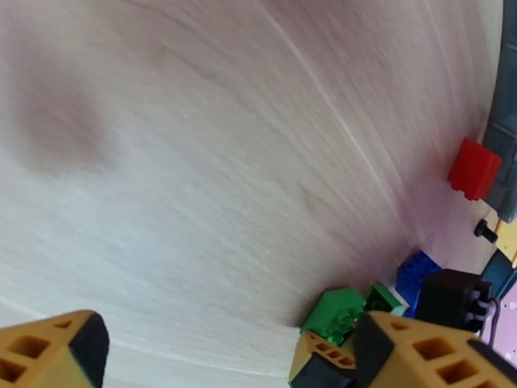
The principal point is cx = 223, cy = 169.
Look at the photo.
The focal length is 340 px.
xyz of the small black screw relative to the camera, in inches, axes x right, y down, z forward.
(12.3, 3.0, 12.4)
